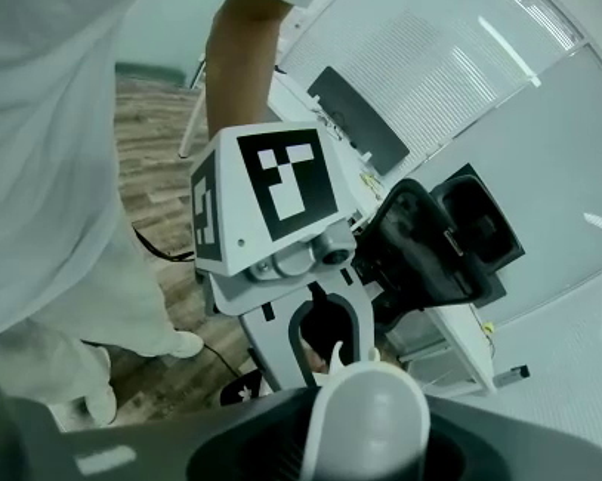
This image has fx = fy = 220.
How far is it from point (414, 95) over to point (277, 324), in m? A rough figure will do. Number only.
1.44
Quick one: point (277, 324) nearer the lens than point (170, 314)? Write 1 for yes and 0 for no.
1
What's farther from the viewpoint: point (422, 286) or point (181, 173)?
point (181, 173)
